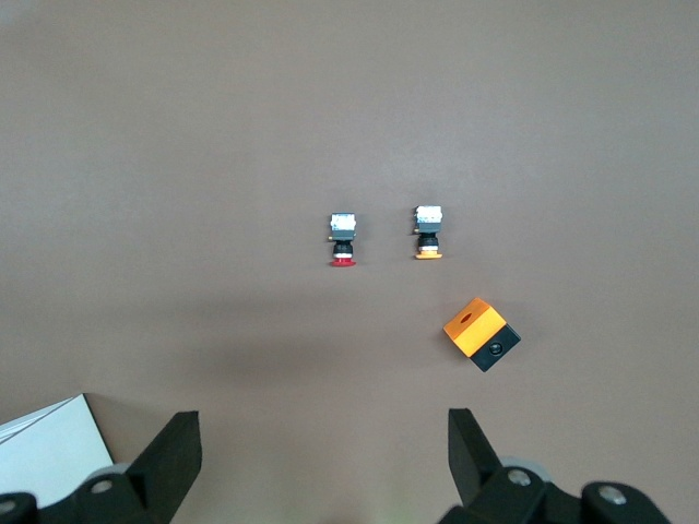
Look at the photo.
**Camera-to-spot at pixel column 35, row 294 range (centimeters)?**
About 66.4 cm.

**Tell me the distance between the spot at pixel column 35, row 294 and the spot at pixel column 129, row 260. In centimeters, please.**
About 16.4 cm.

**Length of the straight line joining the spot at pixel column 172, row 293 and the spot at pixel column 101, row 170 (centimeters)?**
About 21.5 cm.

**Say the depth of the spot at pixel column 101, row 170. In centimeters, please.**
About 64.2 cm.

**The spot at pixel column 146, row 105 and the spot at pixel column 436, row 474: distance (centimeters)?**
About 73.7 cm.

